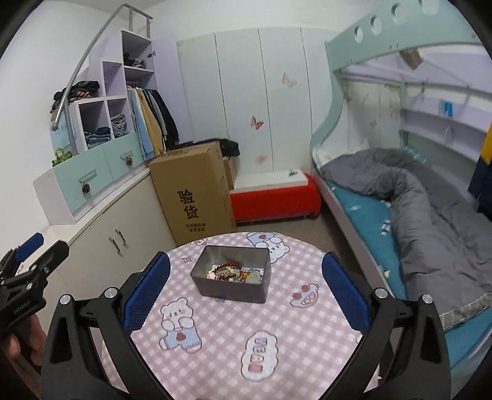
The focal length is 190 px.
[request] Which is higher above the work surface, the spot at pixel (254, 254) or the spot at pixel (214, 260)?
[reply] The spot at pixel (254, 254).
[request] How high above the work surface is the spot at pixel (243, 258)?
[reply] 3.0 centimetres.
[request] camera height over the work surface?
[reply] 33.6 centimetres.
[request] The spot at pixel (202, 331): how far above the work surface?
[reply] 0.0 centimetres.
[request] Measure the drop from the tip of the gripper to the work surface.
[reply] 24.3 centimetres.
